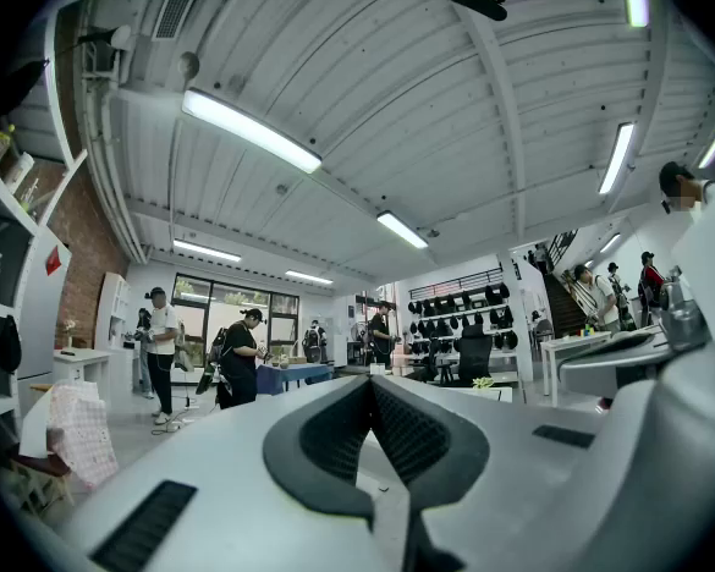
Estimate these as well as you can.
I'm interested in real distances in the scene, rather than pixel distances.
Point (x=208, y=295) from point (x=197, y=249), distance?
From point (x=208, y=295) to point (x=197, y=249) it is 183 centimetres.
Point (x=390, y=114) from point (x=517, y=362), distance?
From point (x=390, y=114) to point (x=517, y=362) it is 404 centimetres.
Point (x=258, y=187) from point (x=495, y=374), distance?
From point (x=258, y=187) to point (x=495, y=374) it is 491 centimetres.
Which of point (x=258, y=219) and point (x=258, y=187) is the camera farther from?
Between point (x=258, y=219) and point (x=258, y=187), the one lying at greater depth is point (x=258, y=219).
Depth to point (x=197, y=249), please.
The image puts point (x=197, y=249) at a depth of 249 centimetres.
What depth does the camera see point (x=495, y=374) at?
The depth of point (x=495, y=374) is 279 centimetres.
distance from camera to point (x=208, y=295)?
The camera sees point (x=208, y=295) at a depth of 382 centimetres.
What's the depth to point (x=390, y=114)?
The camera is separated from point (x=390, y=114) by 128 centimetres.
